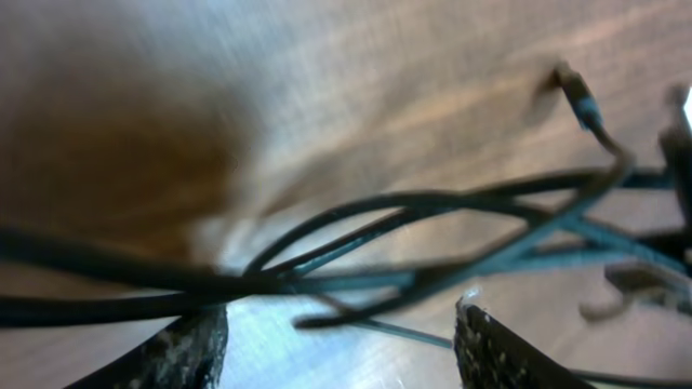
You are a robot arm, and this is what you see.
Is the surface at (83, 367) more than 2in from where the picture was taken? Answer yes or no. Yes
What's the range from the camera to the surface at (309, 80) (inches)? 4.2in.
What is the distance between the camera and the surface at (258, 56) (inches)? I'd say 3.9in.
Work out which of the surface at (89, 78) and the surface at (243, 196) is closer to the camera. The surface at (89, 78) is nearer.
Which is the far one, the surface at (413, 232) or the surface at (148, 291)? Farther: the surface at (413, 232)
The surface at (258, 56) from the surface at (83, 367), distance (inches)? Close to 4.0in.
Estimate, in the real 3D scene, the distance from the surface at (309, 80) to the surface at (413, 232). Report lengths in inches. ~2.7in
